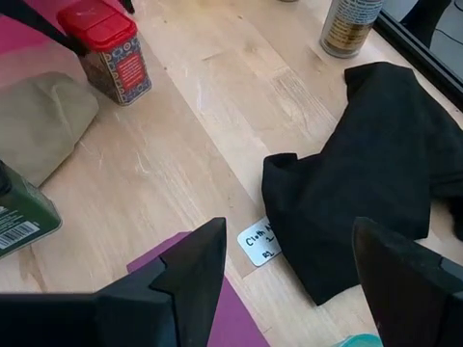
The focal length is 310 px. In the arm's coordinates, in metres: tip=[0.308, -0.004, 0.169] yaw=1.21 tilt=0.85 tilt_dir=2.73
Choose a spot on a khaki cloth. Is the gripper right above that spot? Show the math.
Khaki cloth: pixel (16, 121)
Going straight down, the gripper lands at: (262, 296)
Error right in the picture ≈ -0.223 m
Error up in the picture ≈ 0.138 m
Picture right, in the arm's axes = (cos(yaw), sin(yaw)) = (cos(1.21), sin(1.21)) = (0.353, 0.936)
Picture up, in the arm's axes = (-sin(yaw), cos(yaw)) = (-0.936, 0.353)
Move = error right · picture right + error up · picture up = -0.223 · (0.353, 0.936) + 0.138 · (-0.936, 0.353) = (-0.208, -0.160) m
Goal = tip + move = (0.308, -0.004) + (-0.208, -0.160) = (0.100, -0.164) m
Length of the move = √((-0.208)² + (-0.160)²) = 0.262 m
Lined up (within 0.02 m)? 0.262 ≥ 0.02, so no
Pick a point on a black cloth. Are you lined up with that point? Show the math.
Black cloth: pixel (385, 173)
Going straight down, the gripper lands at: (262, 296)
Error right in the picture ≈ 0.115 m
Error up in the picture ≈ 0.108 m
Picture right, in the arm's axes = (cos(yaw), sin(yaw)) = (cos(1.21), sin(1.21)) = (0.353, 0.936)
Picture up, in the arm's axes = (-sin(yaw), cos(yaw)) = (-0.936, 0.353)
Move = error right · picture right + error up · picture up = 0.115 · (0.353, 0.936) + 0.108 · (-0.936, 0.353) = (-0.060, 0.146) m
Goal = tip + move = (0.308, -0.004) + (-0.060, 0.146) = (0.248, 0.142) m
Length of the move = √((-0.060)² + 0.146²) = 0.158 m
Lined up (within 0.02 m)? 0.158 ≥ 0.02, so no
